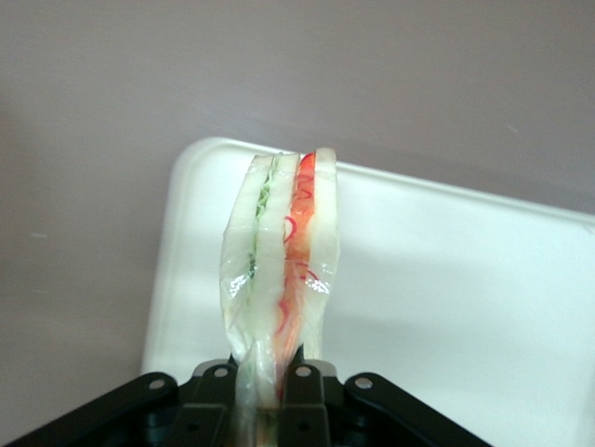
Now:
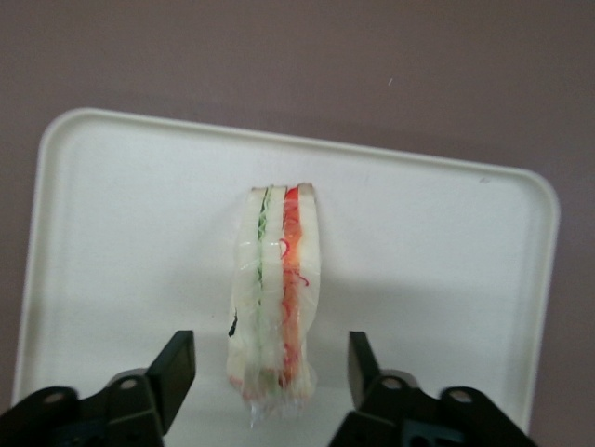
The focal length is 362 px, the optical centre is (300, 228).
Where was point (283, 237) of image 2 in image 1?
moved
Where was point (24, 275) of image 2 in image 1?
[151, 290]
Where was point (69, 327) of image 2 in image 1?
[191, 341]
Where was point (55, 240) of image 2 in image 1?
[182, 261]
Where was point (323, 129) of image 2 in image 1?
[440, 172]
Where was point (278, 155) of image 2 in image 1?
[397, 194]
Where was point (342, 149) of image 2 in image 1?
[457, 192]
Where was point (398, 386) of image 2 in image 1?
on the gripper
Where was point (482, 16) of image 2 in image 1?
out of view
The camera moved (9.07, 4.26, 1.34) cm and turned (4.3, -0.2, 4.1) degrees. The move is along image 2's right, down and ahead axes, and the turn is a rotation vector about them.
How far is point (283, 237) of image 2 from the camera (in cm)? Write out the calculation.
Match in image 1: it moved, so can't triangulate
Depth by eye ≈ 22.7 cm
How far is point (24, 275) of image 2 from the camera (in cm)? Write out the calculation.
Match in image 1: (151, 290)
Lens distortion: small
With the camera's turn undone = (151, 290) rotated by (-4.3, 0.2, -4.1) degrees = (156, 329)
Disparity in x = 156 − 24 = 132 px
Pixels from centre = 156 − 300 = -144 px
Depth = (focal length × move right − pixels from centre × move ahead) / disparity = (362 × 9.07 − (-144) × 1.34) / 132 = (3283.34 − (-192.96)) / 132 = 3476.3 / 132 = 26.3 cm
